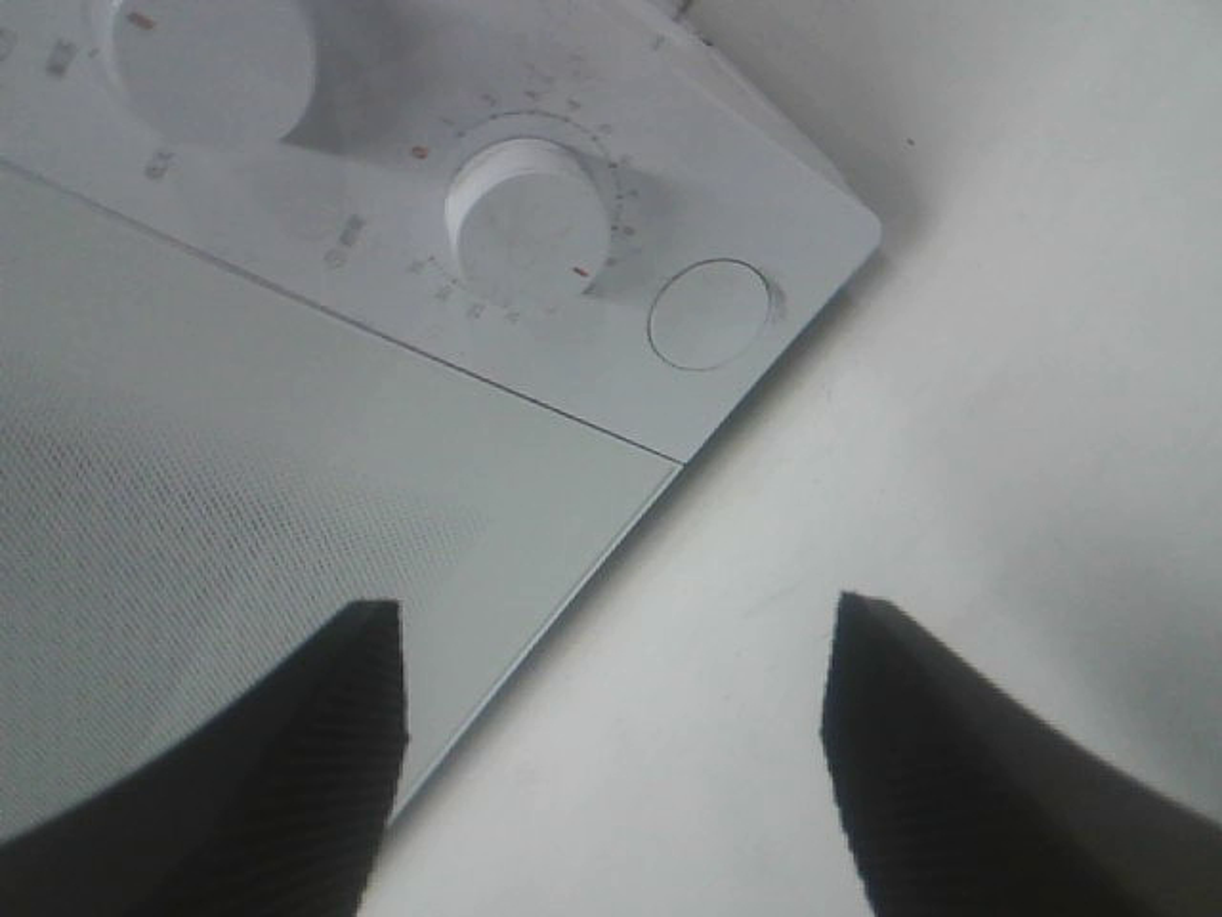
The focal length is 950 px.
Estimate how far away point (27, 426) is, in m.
0.236
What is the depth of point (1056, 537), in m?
0.207
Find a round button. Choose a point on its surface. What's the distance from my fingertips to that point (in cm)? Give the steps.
Where the fingertips would meet: at (612, 668), depth ~ 12.0 cm
Round button: at (711, 314), depth ~ 26.2 cm
Forward = object depth - fingertip depth = 26.2 - 12.0 = 14.2 cm
Right of the fingertips ~ 2.7 cm
Down from the fingertips ~ -6.1 cm
Distance = sqrt(forward**2 + right**2 + down**2) = sqrt(14.2**2 + 2.7**2 + (-6.1)**2) = 15.7 cm
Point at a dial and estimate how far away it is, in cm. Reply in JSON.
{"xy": [214, 71], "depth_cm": 18.3}
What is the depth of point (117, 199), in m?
0.209
